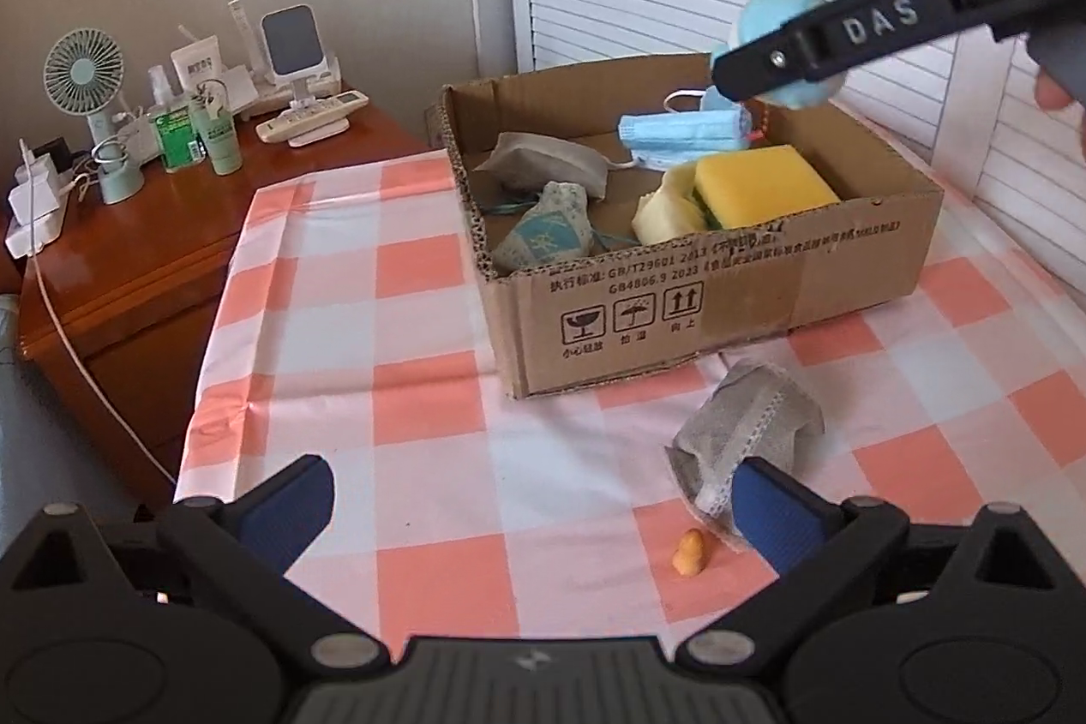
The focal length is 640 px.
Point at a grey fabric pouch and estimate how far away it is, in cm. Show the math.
Position in the image: (545, 158)
Edge pixels: (488, 157), (608, 176)
Apparent size = √((608 - 488)² + (176 - 157)²) = 121 px
Physical size ≈ 7.8 cm
Distance from the camera = focal length · physical size / apparent size = 640 · 7.8 / 121 = 41.3 cm
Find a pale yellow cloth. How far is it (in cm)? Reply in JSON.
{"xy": [661, 204], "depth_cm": 34.7}
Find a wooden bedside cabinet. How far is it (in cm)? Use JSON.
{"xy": [138, 251], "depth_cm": 54.7}
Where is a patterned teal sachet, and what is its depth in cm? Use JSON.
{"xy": [541, 230], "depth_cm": 34.8}
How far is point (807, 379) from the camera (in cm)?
30.9
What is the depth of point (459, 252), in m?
0.41
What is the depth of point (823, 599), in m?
0.07
